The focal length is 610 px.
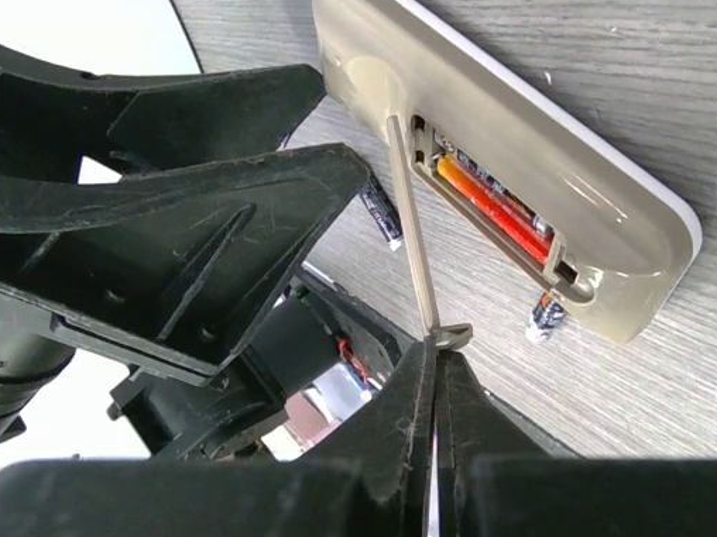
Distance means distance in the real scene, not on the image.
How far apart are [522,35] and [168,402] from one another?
0.34 meters

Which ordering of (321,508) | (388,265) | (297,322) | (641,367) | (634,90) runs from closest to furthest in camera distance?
(321,508) < (634,90) < (641,367) < (388,265) < (297,322)

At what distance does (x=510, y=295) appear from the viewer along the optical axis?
0.22 m

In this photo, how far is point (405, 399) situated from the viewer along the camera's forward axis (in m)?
0.10

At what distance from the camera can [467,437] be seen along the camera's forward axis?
85 mm

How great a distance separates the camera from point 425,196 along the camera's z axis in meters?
0.24

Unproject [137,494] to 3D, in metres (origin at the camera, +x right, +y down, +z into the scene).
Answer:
(-0.012, 0.012, 0.035)

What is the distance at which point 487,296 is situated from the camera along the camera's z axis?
0.791 ft

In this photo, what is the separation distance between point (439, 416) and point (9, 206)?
122 mm

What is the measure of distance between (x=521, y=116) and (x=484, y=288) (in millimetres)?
111

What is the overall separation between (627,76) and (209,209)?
4.55 inches

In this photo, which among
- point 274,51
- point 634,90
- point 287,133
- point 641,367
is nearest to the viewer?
point 634,90

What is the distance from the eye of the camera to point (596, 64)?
5.07 inches

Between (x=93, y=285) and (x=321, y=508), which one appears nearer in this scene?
(x=321, y=508)

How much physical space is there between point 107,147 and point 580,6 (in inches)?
6.86

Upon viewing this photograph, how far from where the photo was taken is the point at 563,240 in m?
0.14

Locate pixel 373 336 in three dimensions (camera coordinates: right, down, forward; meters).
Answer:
(0.011, 0.043, 0.393)

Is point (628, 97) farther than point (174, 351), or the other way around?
point (174, 351)

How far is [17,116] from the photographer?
0.22 metres

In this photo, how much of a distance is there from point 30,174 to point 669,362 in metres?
0.21

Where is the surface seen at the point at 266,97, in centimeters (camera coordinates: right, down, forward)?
(-3.3, -6.3, 23.6)

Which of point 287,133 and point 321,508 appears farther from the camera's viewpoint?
point 287,133

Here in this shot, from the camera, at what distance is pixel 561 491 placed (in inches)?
1.25
